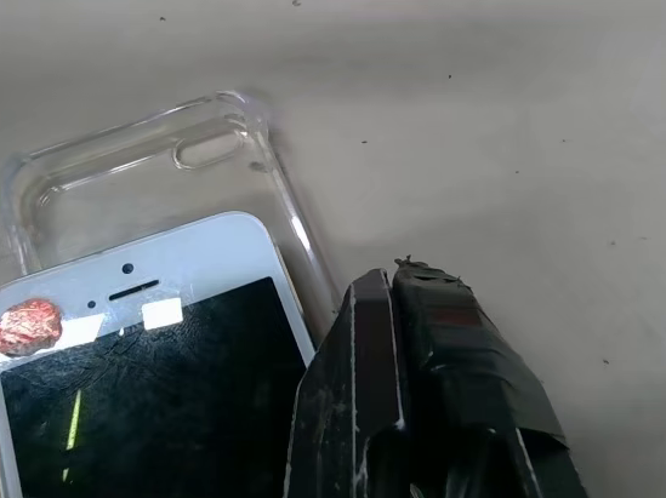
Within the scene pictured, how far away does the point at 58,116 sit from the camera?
11.8cm

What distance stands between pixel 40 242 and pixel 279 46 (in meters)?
0.08

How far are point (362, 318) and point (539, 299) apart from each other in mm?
55

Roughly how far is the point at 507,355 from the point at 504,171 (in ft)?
0.22

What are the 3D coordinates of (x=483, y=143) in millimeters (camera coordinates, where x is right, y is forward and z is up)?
(39, 122, 27)

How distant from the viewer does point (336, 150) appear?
120mm

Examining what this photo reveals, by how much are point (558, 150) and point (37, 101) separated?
133mm

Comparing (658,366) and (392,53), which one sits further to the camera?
(392,53)

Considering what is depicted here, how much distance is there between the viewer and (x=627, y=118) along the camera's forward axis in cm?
12.6

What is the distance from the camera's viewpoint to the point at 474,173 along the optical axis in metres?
0.12

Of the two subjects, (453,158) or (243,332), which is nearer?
(243,332)

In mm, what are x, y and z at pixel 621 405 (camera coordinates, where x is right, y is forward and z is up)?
(62, 101, -34)

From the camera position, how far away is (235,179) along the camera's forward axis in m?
0.12

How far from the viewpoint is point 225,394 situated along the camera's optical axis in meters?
0.09

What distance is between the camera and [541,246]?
113 mm

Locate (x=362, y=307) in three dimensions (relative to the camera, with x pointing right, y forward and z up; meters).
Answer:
(0.005, 0.078, -0.009)

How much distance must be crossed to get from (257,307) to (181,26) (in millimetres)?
82

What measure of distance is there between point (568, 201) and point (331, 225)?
6.0cm

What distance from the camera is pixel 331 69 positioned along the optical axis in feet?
0.42

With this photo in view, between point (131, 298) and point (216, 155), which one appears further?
point (216, 155)

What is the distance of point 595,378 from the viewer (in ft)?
0.34
